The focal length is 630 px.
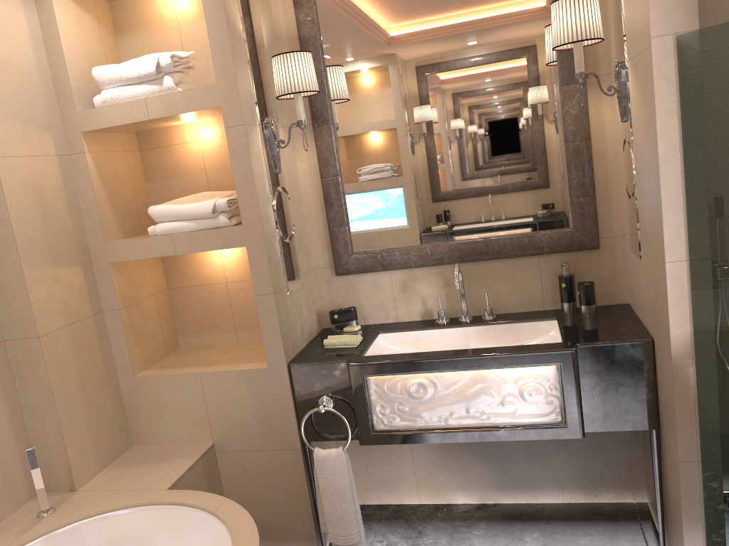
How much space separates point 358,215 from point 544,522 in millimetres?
1517

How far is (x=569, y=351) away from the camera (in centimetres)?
216

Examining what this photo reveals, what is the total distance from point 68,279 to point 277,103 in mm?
1092

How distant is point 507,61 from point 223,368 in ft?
5.50

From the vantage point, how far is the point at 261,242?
7.83 ft

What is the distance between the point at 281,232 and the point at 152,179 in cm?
74

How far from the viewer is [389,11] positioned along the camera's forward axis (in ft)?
8.44

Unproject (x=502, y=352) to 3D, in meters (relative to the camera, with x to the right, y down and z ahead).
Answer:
(0.49, 0.28, 2.22)

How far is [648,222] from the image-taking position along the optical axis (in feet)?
6.64

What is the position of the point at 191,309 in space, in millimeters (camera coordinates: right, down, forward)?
(-803, 171, 2936)

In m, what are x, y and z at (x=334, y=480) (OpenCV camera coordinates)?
(-0.11, 0.79, 2.41)

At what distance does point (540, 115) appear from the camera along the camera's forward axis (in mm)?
2520

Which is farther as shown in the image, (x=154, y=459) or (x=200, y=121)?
(x=200, y=121)

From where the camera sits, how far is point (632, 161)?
2176mm

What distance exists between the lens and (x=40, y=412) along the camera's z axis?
2318mm

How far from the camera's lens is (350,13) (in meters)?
2.61

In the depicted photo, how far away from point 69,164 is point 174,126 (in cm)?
47

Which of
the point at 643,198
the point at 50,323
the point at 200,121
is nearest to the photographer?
the point at 643,198

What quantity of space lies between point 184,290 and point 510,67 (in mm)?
1724

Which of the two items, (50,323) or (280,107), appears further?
(280,107)

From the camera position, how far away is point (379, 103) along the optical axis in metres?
2.65

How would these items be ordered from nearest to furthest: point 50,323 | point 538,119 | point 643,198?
point 643,198 → point 50,323 → point 538,119

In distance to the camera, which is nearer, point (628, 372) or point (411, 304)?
point (628, 372)
